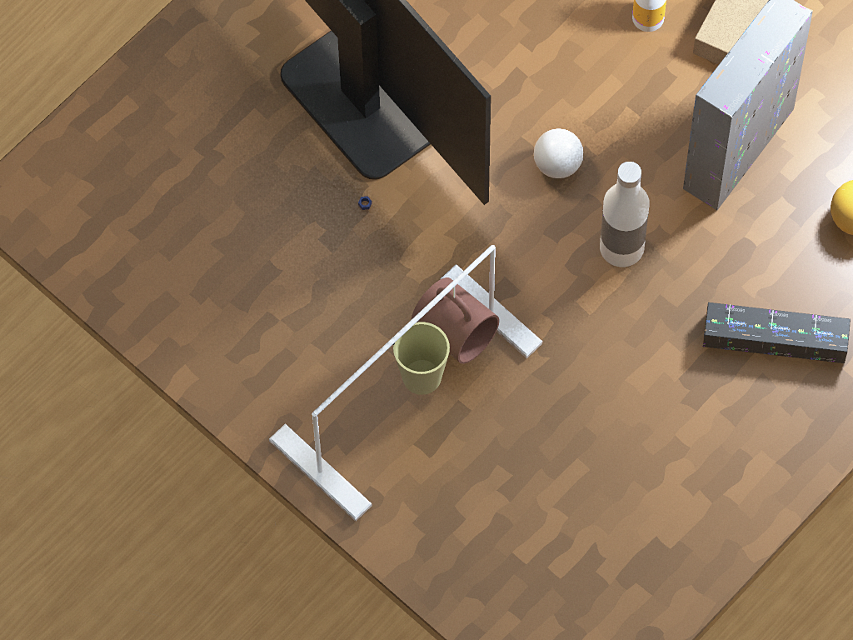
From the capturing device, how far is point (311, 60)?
493.0 centimetres

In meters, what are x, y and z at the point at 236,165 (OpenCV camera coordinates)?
(-0.258, -0.209, 4.879)

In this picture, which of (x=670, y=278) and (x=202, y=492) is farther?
(x=202, y=492)

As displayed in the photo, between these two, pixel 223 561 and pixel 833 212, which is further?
pixel 223 561

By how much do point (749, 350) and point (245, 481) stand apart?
1.17 m

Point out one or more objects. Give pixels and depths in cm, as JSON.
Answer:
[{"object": "mug", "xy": [459, 320], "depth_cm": 464.2}]

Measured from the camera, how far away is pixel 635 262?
481.5 cm

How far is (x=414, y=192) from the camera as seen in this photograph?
15.946 feet

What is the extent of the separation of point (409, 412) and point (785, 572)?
1075 millimetres

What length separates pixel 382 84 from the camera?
482.6 cm

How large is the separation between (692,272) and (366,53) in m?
0.53

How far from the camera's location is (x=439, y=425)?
472.7 centimetres

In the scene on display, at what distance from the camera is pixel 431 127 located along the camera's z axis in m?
4.76

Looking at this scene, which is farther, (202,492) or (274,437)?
(202,492)

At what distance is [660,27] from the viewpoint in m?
4.96

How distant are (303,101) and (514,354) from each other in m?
0.47

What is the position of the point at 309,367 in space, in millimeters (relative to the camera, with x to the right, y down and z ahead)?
(-155, 62, 4761)

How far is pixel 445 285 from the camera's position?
4.67 metres
